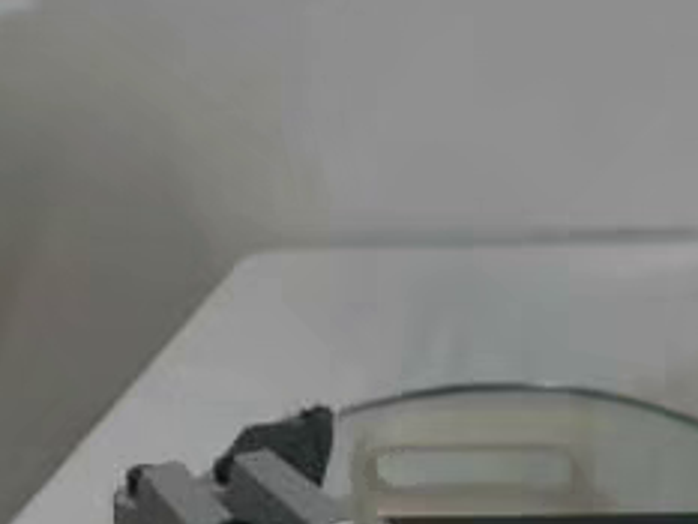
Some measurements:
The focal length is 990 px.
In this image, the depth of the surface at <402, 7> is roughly 66.5 cm.
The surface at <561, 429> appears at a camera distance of 34.6 cm.
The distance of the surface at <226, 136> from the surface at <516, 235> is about 22.3 cm.
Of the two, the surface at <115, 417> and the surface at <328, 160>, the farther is the surface at <328, 160>.
